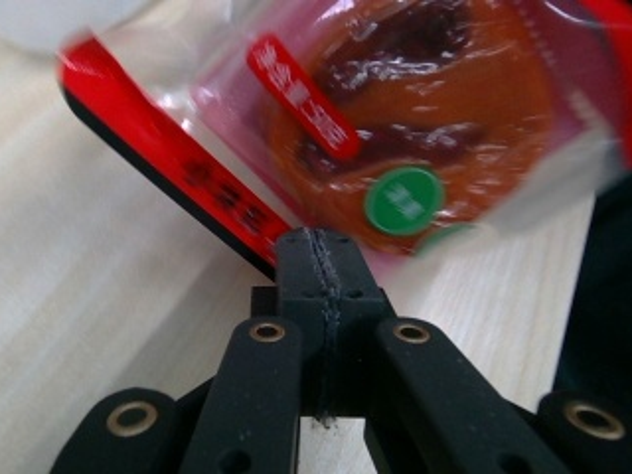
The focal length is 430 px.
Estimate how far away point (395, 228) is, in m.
0.114
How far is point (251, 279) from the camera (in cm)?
13.3
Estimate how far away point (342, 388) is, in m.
0.075
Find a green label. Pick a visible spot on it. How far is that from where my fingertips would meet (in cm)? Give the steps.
Where the fingertips would meet: pixel (311, 265), depth ≈ 11.4 cm
Green label: pixel (403, 202), depth ≈ 11.1 cm
Forward = object depth - fingertip depth = 11.1 - 11.4 = -0.3 cm
Right of the fingertips ≈ 2.4 cm
Down from the fingertips ≈ -1.6 cm
Distance = sqrt(forward^2 + right^2 + down^2) = sqrt((-0.3)^2 + 2.4^2 + (-1.6)^2) = 2.9 cm
